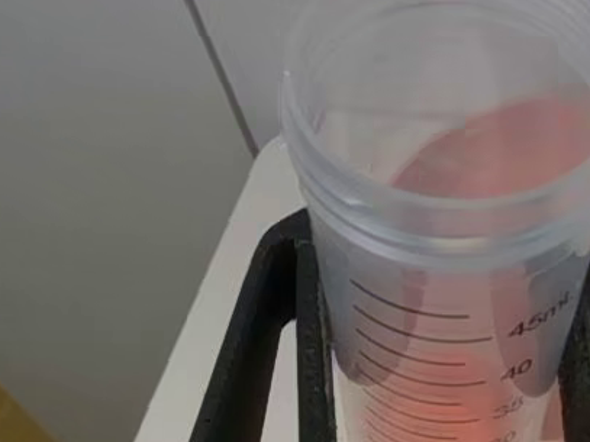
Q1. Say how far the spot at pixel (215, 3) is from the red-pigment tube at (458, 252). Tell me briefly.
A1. approx 0.385 m

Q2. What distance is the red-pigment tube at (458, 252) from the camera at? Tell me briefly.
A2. The camera is 0.091 m from the red-pigment tube at (458, 252).

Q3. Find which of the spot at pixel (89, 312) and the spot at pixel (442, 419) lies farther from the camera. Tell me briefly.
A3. The spot at pixel (89, 312) is further.

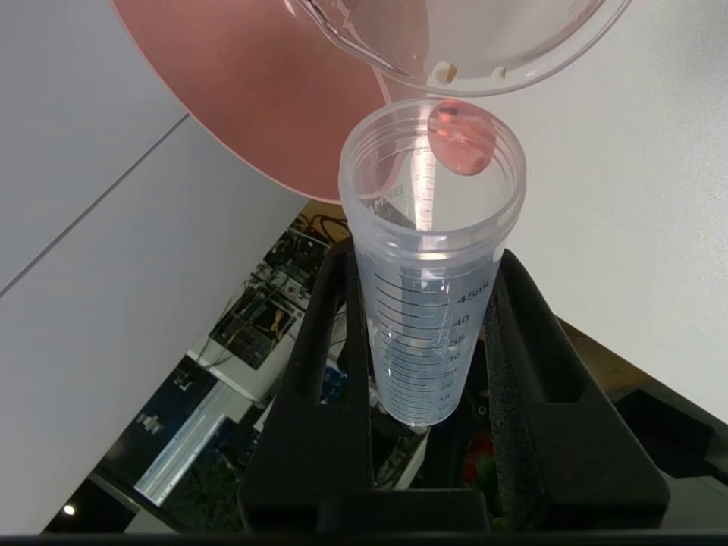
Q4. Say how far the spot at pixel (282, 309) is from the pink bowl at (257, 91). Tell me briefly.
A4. approx 2.375 m

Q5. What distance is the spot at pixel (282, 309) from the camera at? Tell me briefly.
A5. The camera is 2.596 m from the spot at pixel (282, 309).

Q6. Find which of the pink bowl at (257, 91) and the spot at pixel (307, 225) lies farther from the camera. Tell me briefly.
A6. The spot at pixel (307, 225) is further.

